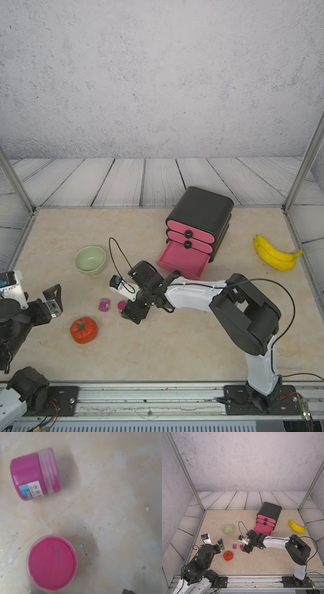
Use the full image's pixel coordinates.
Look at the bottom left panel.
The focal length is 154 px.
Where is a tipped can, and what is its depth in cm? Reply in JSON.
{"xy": [33, 474], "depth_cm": 11.2}
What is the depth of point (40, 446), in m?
0.148
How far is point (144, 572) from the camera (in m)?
0.122
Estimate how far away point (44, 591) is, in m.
0.124
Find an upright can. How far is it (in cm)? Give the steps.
Pixel: (51, 562)
Edges: (30, 577), (74, 549)
Apparent size = √((74 − 30)² + (577 − 549)²) = 52 px
Actual size ≈ 3.1 cm
Distance = focal length × actual size / apparent size = 154 × 3.1 / 52 = 9.2 cm
